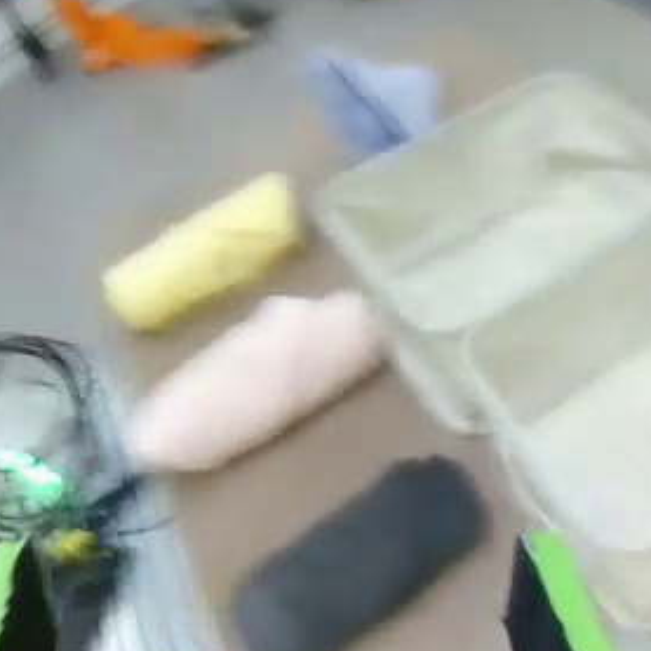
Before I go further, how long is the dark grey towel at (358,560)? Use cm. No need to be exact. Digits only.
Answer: 21
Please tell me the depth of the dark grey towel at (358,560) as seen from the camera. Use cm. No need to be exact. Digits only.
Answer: 59
